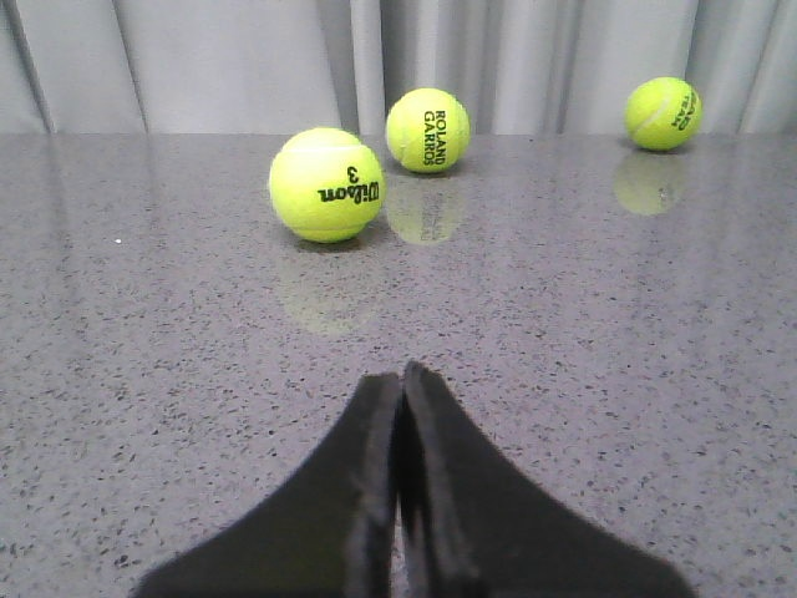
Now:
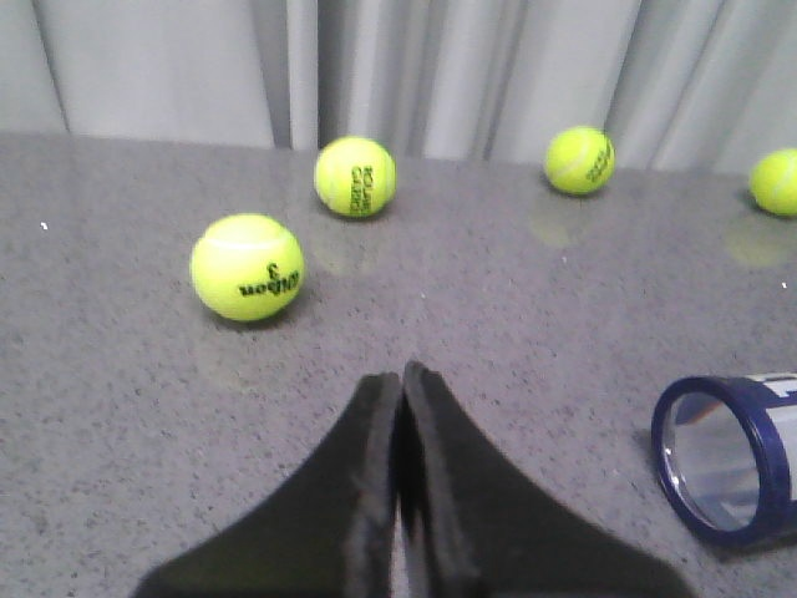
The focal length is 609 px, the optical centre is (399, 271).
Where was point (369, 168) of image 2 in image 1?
[441, 112]
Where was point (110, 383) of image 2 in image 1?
[190, 289]
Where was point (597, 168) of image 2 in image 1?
[683, 114]
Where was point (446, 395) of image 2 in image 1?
on the gripper
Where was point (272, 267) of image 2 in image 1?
[351, 170]
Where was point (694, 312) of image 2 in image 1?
out of view
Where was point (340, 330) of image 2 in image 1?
[425, 248]
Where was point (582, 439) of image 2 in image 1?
[717, 322]
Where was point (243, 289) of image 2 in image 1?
[323, 193]
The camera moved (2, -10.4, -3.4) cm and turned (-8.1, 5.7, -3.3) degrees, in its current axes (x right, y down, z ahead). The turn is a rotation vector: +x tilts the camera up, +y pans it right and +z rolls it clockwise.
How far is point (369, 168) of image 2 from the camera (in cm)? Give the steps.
In image 1: (441, 112)
Lens distortion: small
With the camera's turn undone = (441, 112) rotated by (8.1, -5.7, 3.3) degrees = (393, 18)
Disparity in y = 18 − 168 = -150 px
Pixels from centre = 18 − 271 = -253 px
Depth = (focal length × move down − pixels from centre × move ahead) / disparity = (609 × (-10.4) − (-253) × (-3.4)) / (-150) = (-6333.6 − 860.2) / (-150) = -7193.8 / (-150) = 48.0 cm
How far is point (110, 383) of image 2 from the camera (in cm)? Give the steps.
In image 1: (190, 289)
Lens distortion: small
With the camera's turn undone = (190, 289) rotated by (8.1, -5.7, 3.3) degrees = (120, 187)
Disparity in y = 187 − 383 = -196 px
Pixels from centre = 187 − 271 = -84 px
Depth = (focal length × move down − pixels from centre × move ahead) / disparity = (609 × (-10.4) − (-84) × (-3.4)) / (-196) = (-6333.6 − 285.6) / (-196) = -6619.2 / (-196) = 33.8 cm
